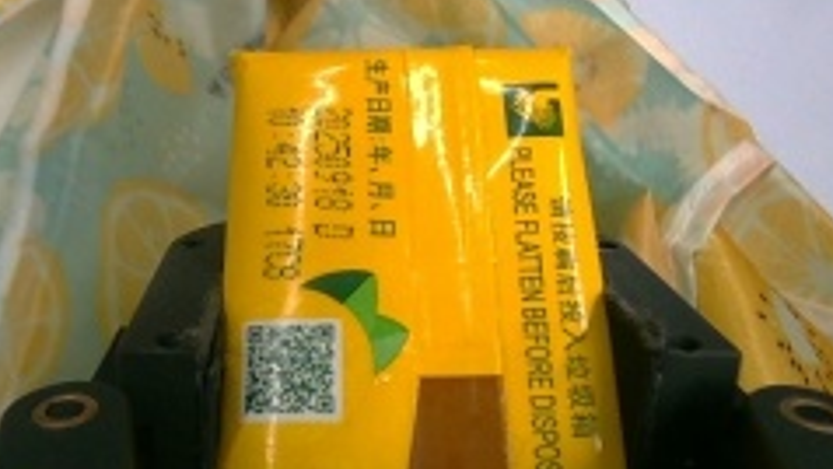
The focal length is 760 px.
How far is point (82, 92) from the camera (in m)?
0.149
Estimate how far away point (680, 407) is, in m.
0.075
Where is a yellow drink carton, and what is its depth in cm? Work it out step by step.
Location: (425, 358)
Endpoints: (225, 351), (607, 351)
Size in pixels = 607 - 225 = 382 px
Actual size ~ 4.1 cm
Depth = focal length * actual size / size in pixels = 760 * 4.1 / 382 = 8.2 cm
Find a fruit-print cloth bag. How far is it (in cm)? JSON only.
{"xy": [22, 218], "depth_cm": 14.6}
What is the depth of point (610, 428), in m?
0.079
